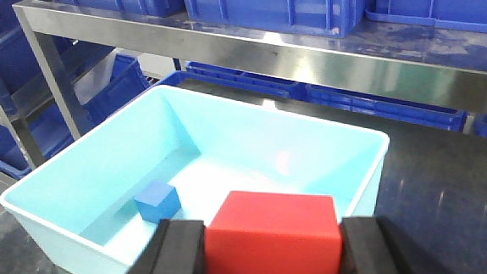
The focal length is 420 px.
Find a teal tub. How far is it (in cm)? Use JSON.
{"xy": [207, 145], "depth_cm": 56.4}
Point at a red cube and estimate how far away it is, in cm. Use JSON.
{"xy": [273, 243], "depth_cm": 10.3}
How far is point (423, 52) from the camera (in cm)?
56.8
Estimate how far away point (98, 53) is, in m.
1.356
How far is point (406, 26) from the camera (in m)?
0.673
